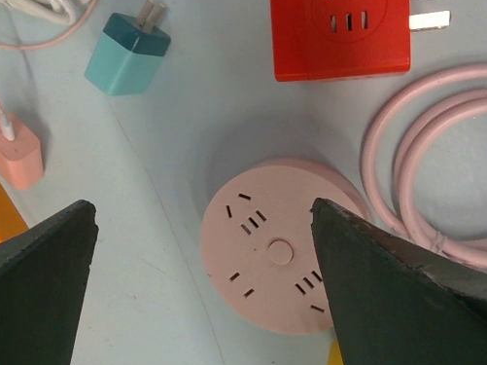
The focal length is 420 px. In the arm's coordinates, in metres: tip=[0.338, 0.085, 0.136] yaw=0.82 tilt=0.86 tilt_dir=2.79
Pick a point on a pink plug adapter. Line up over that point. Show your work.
Pink plug adapter: pixel (14, 156)
Going straight down, the gripper lands at: (272, 174)
Gap right in the image ≈ -0.177 m
Gap up in the image ≈ 0.005 m
Image right, in the arm's axes = (cos(yaw), sin(yaw)) = (cos(0.82), sin(0.82)) = (0.682, 0.731)
Image up, in the arm's axes = (-sin(yaw), cos(yaw)) = (-0.731, 0.682)
Move = gap right × image right + gap up × image up = -0.177 × (0.682, 0.731) + 0.005 × (-0.731, 0.682) = (-0.124, -0.126) m
Goal = tip + move = (0.338, 0.085) + (-0.124, -0.126) = (0.214, -0.041) m
Distance to move = √((-0.124)² + (-0.126)²) = 0.177 m
Lined up before moving (within 0.02 m)? 0.177 ≥ 0.02, so no
